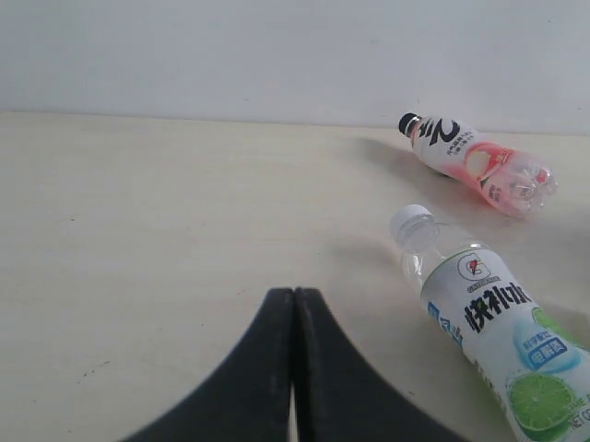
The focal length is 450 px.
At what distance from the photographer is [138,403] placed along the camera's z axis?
28.6 centimetres

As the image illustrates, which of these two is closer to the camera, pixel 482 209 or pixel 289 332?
pixel 289 332

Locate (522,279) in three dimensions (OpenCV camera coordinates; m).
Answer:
(0.207, 0.071, 0.414)

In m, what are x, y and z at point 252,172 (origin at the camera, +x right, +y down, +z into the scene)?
(-0.049, -0.033, 0.542)

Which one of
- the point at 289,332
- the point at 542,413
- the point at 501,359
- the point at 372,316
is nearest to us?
the point at 289,332

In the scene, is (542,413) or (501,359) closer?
(542,413)

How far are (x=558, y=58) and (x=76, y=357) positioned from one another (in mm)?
689

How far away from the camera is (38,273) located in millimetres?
376

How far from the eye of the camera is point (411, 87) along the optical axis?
658mm

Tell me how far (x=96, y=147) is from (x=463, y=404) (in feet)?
1.602

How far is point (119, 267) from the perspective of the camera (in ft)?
1.273

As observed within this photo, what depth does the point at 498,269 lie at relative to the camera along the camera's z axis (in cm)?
29.1

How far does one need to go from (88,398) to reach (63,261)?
0.465ft

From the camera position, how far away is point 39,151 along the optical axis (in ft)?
1.803

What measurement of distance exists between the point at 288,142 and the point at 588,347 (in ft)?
1.332

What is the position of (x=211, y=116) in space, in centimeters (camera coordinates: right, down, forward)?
(-11.9, -12.3, 66.4)

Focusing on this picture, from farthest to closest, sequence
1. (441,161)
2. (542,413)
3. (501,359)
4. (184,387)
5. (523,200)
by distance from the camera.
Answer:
(441,161) > (523,200) > (184,387) > (501,359) > (542,413)

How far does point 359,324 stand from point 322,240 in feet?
0.348

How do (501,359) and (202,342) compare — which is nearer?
(501,359)

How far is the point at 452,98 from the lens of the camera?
2.202ft

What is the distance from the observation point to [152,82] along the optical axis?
630 mm

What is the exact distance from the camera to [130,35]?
0.593m

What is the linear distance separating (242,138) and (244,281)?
0.932 ft
